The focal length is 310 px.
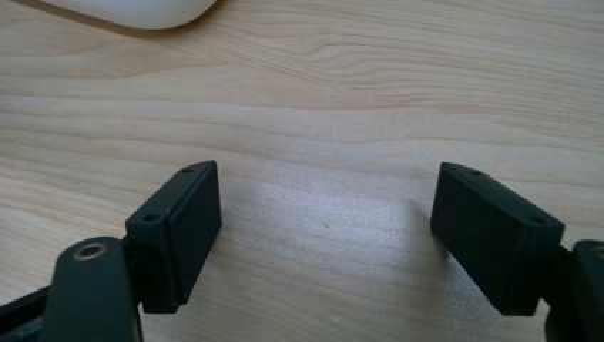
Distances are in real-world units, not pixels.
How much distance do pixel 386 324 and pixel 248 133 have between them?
0.08 meters

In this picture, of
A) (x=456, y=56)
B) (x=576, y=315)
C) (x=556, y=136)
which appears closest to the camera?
(x=576, y=315)

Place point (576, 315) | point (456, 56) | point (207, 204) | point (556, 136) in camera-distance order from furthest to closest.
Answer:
point (456, 56), point (556, 136), point (207, 204), point (576, 315)

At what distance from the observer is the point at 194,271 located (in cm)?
7.0

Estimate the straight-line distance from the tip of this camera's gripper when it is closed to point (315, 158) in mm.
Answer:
12

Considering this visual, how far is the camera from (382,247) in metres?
0.10

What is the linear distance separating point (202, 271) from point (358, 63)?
10.6 centimetres

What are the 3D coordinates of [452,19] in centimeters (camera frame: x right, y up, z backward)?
(7.6, 7.6, -15.4)

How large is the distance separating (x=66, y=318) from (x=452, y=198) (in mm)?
85

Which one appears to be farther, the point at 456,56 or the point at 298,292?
the point at 456,56

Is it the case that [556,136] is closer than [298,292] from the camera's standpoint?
No

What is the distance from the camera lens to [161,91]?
0.426ft

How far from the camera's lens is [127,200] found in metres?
0.11

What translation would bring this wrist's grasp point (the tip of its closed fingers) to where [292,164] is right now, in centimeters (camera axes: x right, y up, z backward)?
(-1.2, 0.9, -0.2)

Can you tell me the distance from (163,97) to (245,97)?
0.113ft

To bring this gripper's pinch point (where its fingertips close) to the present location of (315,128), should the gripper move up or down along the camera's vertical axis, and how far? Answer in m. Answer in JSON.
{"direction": "up", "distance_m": 0.023}

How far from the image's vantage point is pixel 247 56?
0.460ft

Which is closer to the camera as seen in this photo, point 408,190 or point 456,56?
point 408,190

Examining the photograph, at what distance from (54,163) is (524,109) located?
18.6cm

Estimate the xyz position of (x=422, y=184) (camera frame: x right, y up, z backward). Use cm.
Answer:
(4.3, -0.5, -11.1)

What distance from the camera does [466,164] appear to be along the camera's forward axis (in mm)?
115

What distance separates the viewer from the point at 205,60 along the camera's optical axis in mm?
139

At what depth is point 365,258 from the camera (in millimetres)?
98

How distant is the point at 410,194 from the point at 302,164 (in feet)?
0.13

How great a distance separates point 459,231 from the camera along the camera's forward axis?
0.265ft

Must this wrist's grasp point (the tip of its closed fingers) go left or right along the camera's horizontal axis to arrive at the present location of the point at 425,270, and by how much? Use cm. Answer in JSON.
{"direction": "right", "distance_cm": 3.0}

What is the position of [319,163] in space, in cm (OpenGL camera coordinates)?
(0.7, 0.3, -11.4)
